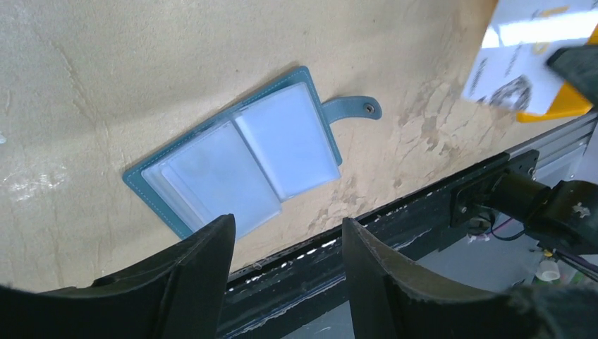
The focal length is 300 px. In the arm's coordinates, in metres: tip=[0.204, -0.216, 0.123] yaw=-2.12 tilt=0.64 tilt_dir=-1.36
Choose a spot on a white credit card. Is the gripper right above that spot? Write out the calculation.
White credit card: pixel (537, 26)
Where the gripper would land: (228, 155)
Offset right in the picture ~ 0.155 m
Offset up in the picture ~ 0.090 m
Picture right, in the arm's axes = (cos(yaw), sin(yaw)) = (cos(-2.12), sin(-2.12)) = (-0.522, -0.853)
Picture up, in the arm's axes = (-sin(yaw), cos(yaw)) = (0.853, -0.522)
Move = offset right * picture right + offset up * picture up = 0.155 * (-0.522, -0.853) + 0.090 * (0.853, -0.522) = (-0.004, -0.179) m
Goal = tip + move = (0.204, -0.216) + (-0.004, -0.179) = (0.200, -0.395) m
Length of the move = sqrt((-0.004)**2 + (-0.179)**2) = 0.179 m
Lined up (within 0.02 m)? 0.179 >= 0.02, so no
